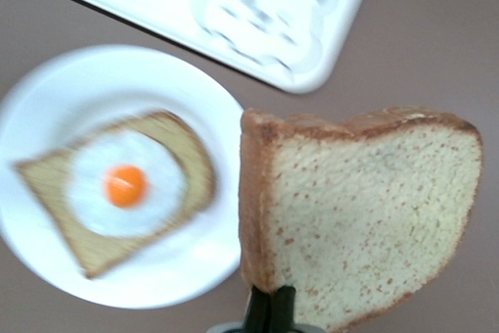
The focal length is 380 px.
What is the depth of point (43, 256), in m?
0.326
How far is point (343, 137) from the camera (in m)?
0.146
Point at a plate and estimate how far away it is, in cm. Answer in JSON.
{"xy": [83, 91], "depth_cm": 31.5}
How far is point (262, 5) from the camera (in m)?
0.344
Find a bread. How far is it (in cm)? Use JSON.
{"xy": [354, 207], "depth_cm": 16.1}
